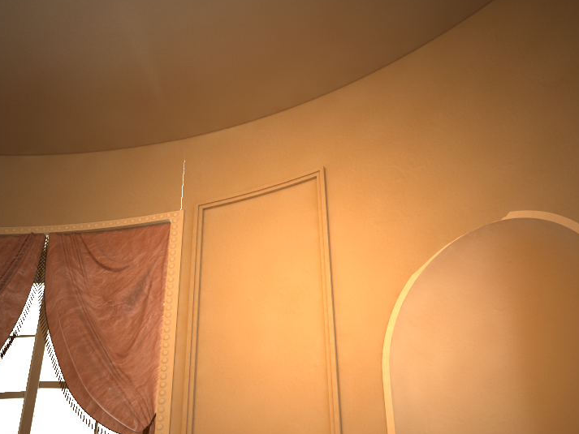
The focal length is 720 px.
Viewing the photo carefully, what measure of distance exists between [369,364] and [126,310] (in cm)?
125

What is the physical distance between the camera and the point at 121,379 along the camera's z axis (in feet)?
10.5

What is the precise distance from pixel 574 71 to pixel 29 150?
282 centimetres

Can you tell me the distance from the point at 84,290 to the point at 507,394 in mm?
2047

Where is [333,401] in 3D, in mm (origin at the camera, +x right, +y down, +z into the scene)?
(171, 722, 2756)

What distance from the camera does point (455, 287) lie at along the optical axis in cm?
295

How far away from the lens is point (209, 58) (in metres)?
3.56

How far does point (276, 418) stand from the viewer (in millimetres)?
2846

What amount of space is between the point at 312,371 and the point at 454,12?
176 cm

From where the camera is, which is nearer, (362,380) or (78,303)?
(362,380)

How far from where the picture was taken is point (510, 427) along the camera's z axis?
2749 millimetres

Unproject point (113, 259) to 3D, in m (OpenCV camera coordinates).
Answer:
(-0.87, 0.22, 3.60)

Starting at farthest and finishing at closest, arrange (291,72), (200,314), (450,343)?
(291,72), (200,314), (450,343)

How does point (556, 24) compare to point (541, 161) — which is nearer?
point (541, 161)

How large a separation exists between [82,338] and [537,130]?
2.20 meters

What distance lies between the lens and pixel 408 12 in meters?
3.37

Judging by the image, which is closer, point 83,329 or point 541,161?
point 541,161

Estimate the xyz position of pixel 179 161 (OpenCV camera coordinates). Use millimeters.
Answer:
(-588, -295, 3906)

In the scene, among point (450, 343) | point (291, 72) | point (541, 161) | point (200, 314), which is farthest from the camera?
point (291, 72)

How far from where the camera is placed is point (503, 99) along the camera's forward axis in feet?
9.87

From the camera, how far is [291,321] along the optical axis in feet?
10.1

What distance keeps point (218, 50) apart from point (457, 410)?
1.99 m

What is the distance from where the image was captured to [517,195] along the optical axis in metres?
2.74
